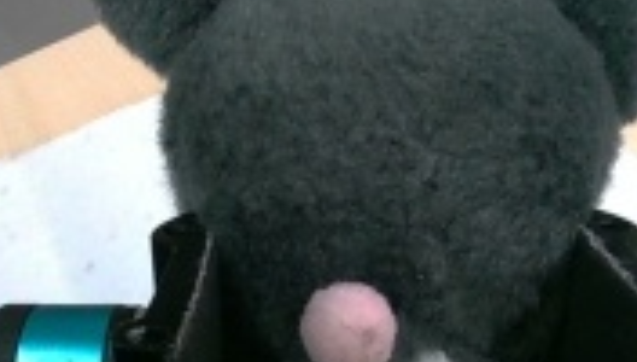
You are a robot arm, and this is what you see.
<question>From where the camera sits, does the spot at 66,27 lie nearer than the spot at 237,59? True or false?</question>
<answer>False.</answer>
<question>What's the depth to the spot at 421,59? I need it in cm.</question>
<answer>7.3 centimeters.</answer>
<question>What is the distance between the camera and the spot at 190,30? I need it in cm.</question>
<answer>8.7 centimeters.</answer>
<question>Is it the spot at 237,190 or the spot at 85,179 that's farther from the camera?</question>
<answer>The spot at 85,179.</answer>
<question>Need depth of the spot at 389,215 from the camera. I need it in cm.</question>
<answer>7.1 centimeters.</answer>
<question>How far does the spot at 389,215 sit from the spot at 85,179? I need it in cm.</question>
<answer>29.8 centimeters.</answer>
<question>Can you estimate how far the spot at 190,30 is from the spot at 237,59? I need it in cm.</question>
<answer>1.3 centimeters.</answer>
